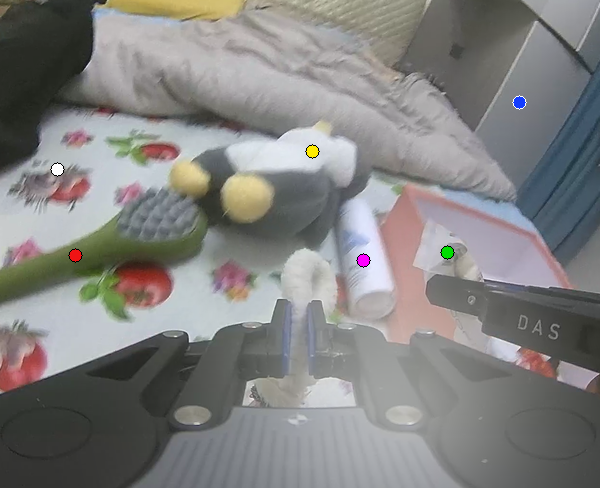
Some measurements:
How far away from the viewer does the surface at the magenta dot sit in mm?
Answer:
450 millimetres.
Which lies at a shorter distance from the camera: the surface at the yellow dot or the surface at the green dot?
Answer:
The surface at the green dot.
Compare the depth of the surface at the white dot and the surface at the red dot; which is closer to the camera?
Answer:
The surface at the red dot.
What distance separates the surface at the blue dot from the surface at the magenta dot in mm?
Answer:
1964 millimetres.
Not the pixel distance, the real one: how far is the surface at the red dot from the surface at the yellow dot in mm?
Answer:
342 millimetres.
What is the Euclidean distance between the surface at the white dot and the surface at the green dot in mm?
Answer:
503 millimetres.
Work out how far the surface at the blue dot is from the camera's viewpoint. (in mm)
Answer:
1723 millimetres.
